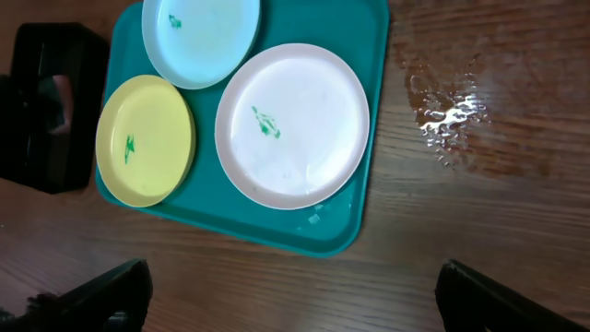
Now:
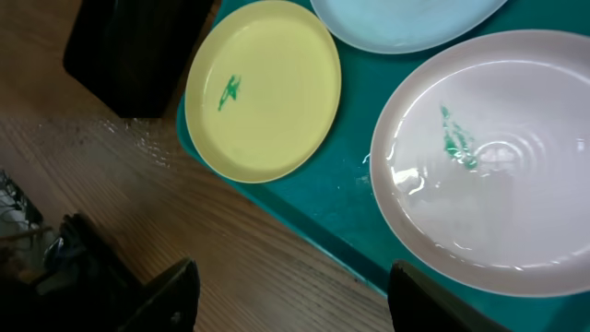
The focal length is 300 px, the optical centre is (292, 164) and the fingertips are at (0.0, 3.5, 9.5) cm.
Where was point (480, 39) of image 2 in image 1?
[254, 58]
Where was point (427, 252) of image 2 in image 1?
[276, 200]
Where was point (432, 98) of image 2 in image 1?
[245, 103]
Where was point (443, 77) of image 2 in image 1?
[246, 87]
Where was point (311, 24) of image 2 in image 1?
[162, 84]
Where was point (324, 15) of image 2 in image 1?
[168, 75]
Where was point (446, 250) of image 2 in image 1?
[285, 194]
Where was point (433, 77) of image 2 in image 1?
[241, 90]
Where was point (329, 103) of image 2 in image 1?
[188, 131]
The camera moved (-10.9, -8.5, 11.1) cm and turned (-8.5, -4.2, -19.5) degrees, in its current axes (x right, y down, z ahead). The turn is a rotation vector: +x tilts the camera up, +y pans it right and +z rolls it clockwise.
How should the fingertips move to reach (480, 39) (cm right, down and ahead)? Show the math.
In image 1: (254, 58)
Lens distortion: small
Corrected for the turn = (254, 58) rotated by (8.5, 4.2, 19.5) degrees = (322, 2)
Disparity in x = 322 - 480 = -158 px
Pixels from centre = 322 - 292 = 30 px
Depth = (focal length · move right - pixels from centre · move ahead) / disparity = (300 · (-10.9) - 30 · 11.1) / (-158) = (-3270 - 333) / (-158) = -3603 / (-158) = 22.8 cm
Right of the camera ≈ 14.5 cm
Down from the camera ≈ -9.7 cm
Offset = (right, down, depth) - fingertips = (14.5, -9.7, 22.8) - (0.0, 3.5, 9.5) = (14.5, -13.2, 13.3) cm
Would the fingertips close on that exact spot? no
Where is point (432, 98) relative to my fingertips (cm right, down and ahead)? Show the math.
In image 1: (245, 103)
Lens distortion: small
Corrected for the turn = (245, 103) rotated by (8.5, 4.2, 19.5) degrees = (297, 47)
Disparity in x = 297 - 432 = -135 px
Pixels from centre = 297 - 292 = 5 px
Depth = (focal length · move right - pixels from centre · move ahead) / disparity = (300 · (-10.9) - 5 · 11.1) / (-135) = (-3270 - 55.5) / (-135) = -3325.5 / (-135) = 24.6 cm
Right of the camera ≈ 11.7 cm
Down from the camera ≈ -5.5 cm
Offset = (right, down, depth) - fingertips = (11.7, -5.5, 24.6) - (0.0, 3.5, 9.5) = (11.7, -9.0, 15.1) cm
Would the fingertips close on that exact spot? no
